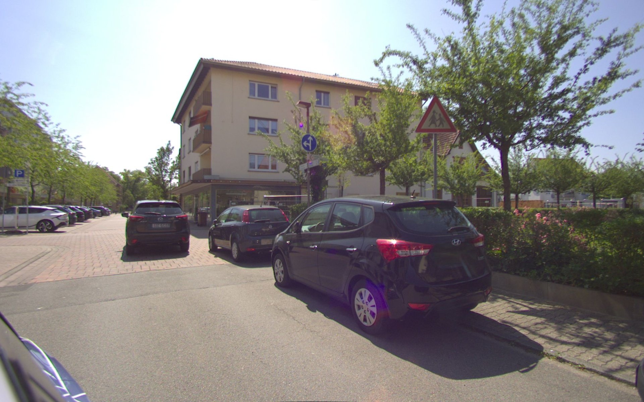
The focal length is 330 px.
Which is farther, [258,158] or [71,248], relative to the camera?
[258,158]

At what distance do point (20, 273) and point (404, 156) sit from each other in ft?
33.0

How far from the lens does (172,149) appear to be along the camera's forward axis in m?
39.7

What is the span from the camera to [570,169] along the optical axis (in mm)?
21744

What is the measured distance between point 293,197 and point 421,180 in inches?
677

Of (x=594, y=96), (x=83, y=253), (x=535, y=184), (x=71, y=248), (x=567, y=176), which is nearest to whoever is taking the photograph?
(x=594, y=96)

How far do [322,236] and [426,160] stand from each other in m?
13.7

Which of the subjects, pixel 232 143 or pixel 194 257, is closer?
pixel 194 257

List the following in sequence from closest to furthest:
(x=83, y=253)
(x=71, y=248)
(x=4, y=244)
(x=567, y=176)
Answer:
(x=83, y=253) < (x=71, y=248) < (x=4, y=244) < (x=567, y=176)

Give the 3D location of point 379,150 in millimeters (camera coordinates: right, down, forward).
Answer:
(1910, -1464, 10180)

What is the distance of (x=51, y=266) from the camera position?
30.1 ft

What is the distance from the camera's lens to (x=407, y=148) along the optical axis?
9.29m

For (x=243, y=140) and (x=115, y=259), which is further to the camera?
(x=243, y=140)

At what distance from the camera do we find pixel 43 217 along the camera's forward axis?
1962 cm

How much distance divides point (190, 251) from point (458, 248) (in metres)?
8.69

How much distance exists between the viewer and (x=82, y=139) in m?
36.5

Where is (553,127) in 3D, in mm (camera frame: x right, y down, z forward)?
(4093, -1225, 5783)

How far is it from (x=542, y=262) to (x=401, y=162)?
465cm

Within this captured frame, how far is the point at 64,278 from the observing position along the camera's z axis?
7.40 metres

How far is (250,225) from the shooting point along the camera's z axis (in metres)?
8.91

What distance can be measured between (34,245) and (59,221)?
7061 mm

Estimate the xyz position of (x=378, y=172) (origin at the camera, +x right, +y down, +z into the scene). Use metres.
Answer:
(1.81, -0.80, 9.85)

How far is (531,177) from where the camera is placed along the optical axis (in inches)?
783
